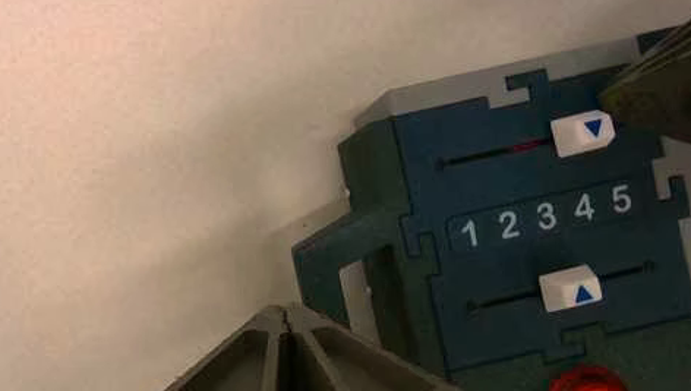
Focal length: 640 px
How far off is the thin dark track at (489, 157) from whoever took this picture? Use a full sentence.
The depth of the thin dark track at (489, 157) is 9.9 inches.

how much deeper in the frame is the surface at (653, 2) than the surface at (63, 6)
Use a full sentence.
Along the optical axis, the surface at (653, 2) lies beyond the surface at (63, 6) by 1.9 inches.

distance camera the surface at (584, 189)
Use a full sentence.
The distance between the lens and the surface at (584, 189) is 10.1 inches.

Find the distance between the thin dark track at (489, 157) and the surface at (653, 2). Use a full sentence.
The straight-line distance between the thin dark track at (489, 157) and the surface at (653, 2) is 6.8 inches.

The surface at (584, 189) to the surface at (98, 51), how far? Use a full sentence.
Taking depth into account, the surface at (584, 189) and the surface at (98, 51) are 9.2 inches apart.

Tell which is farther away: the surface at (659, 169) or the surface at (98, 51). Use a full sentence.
Between the surface at (659, 169) and the surface at (98, 51), the object deeper in the scene is the surface at (98, 51).

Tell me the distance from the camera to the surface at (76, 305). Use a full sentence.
The distance from the camera to the surface at (76, 305) comes out to 12.1 inches.

